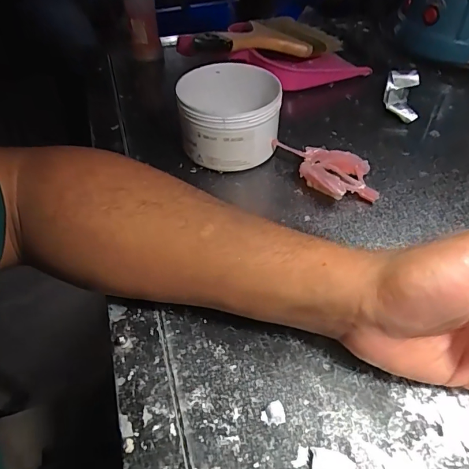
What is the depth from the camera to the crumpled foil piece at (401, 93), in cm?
44.4
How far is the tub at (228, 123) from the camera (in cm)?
38.2
